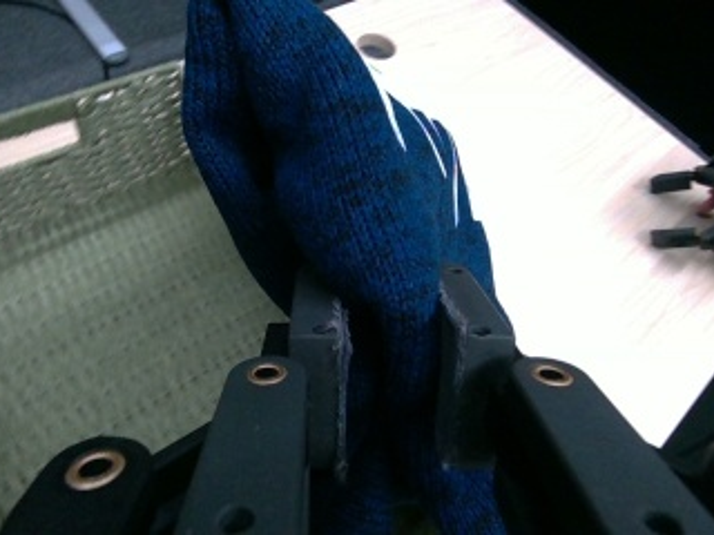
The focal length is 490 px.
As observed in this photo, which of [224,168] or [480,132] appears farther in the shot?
[480,132]

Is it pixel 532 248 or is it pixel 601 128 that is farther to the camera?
pixel 601 128

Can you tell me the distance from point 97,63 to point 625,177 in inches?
55.48

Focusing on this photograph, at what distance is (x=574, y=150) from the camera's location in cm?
59.3

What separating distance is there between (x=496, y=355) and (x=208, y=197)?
411 mm

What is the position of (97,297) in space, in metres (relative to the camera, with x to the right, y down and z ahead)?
(-0.210, 0.024, 0.381)

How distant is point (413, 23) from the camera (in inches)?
25.67

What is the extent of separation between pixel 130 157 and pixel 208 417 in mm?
231

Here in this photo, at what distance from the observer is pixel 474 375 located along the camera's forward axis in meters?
0.079

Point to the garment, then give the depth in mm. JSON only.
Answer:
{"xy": [344, 168], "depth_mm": 84}

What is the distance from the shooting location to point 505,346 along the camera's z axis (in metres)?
0.078

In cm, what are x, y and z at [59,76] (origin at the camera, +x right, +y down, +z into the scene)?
(-83.4, -53.5, 131.3)

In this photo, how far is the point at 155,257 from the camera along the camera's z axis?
0.408 meters

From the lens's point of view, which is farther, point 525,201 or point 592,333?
point 525,201

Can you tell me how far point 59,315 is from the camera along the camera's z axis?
1.208 ft

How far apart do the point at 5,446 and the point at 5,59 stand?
142.7 cm

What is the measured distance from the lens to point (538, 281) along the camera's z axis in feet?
1.598

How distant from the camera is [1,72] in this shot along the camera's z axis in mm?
1284
